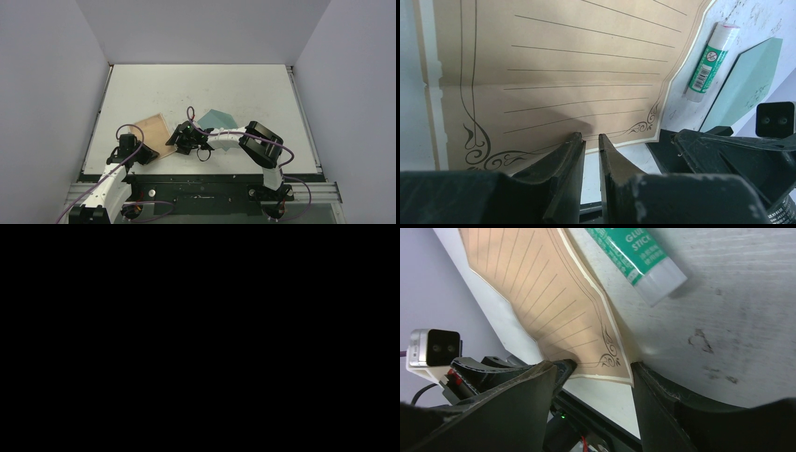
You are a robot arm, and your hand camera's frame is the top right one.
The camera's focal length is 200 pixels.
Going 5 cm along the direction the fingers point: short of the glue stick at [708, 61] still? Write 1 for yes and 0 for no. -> 1
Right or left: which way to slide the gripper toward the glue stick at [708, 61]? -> right
